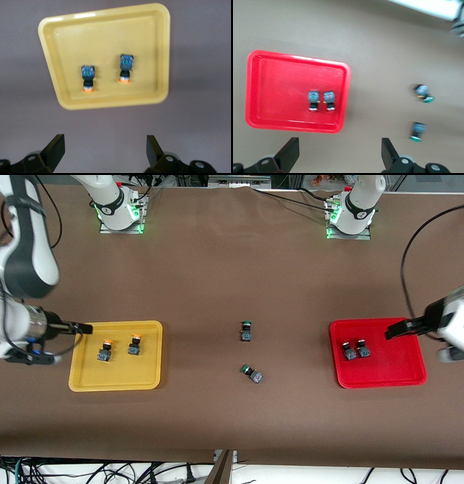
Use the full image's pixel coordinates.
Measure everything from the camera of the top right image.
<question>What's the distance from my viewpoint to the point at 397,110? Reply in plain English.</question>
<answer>About 57.6 cm.</answer>
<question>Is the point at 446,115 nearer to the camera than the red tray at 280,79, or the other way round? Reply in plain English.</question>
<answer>The red tray at 280,79.</answer>
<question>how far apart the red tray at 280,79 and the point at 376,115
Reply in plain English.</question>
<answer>My estimate is 38.6 cm.</answer>
